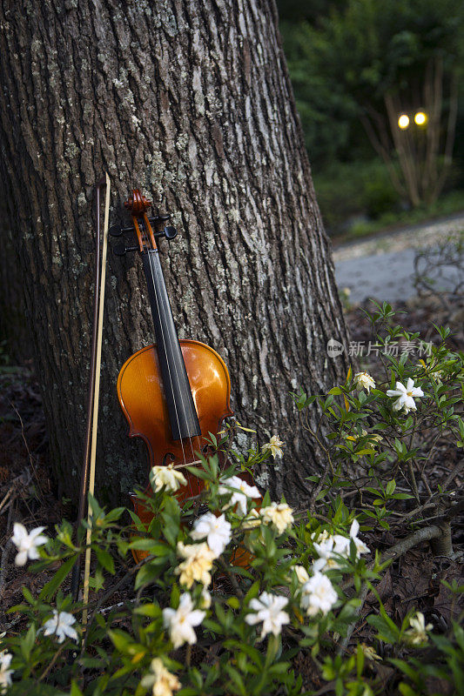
Prompt: Can you tell how far the surface at (144, 404) is from the camera?
A. 1.14 m B. 0.53 m C. 2.42 m
Response: A.

Prompt: So how far away from us is the surface at (198, 206) in this picture?
A. 2.55 m B. 1.21 m
Response: B.

Prompt: Could you work out the distance between the surface at (198, 206) and the violin bow @ (92, 389)?
A. 0.69 m B. 1.36 m C. 2.69 m D. 0.35 m
Response: D.

